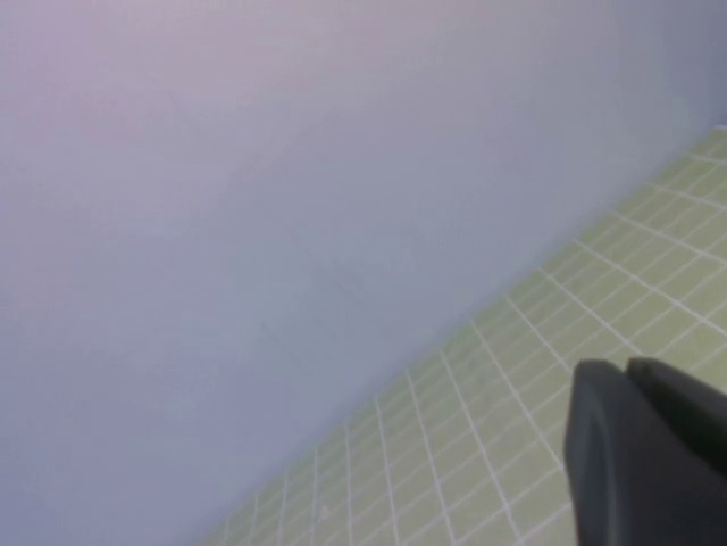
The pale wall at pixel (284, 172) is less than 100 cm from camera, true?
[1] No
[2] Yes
2

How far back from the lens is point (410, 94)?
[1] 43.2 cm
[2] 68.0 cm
2

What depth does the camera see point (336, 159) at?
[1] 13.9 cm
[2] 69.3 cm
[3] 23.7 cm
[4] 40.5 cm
2

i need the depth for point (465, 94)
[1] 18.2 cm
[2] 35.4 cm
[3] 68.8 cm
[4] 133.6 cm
3

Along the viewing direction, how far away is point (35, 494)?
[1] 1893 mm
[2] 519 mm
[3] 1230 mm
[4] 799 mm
4

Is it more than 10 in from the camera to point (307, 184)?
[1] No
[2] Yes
2

